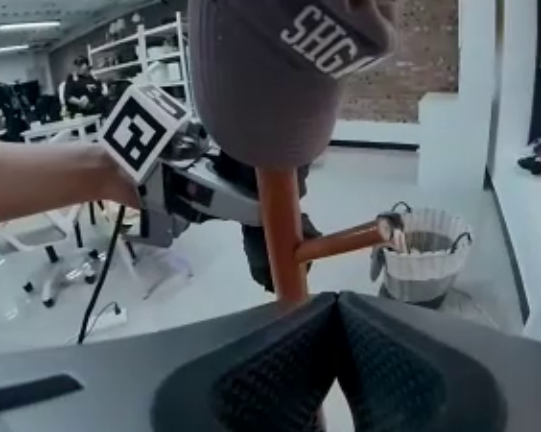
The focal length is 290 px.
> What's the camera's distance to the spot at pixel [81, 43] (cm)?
536.9 cm.
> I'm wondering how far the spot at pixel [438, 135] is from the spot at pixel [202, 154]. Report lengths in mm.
2427 mm.
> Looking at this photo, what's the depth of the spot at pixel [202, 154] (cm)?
32.5 cm.
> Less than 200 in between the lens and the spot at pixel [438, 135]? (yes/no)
Yes.
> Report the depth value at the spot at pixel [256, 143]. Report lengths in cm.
19.6 cm.
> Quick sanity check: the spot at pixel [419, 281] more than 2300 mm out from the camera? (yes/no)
No.
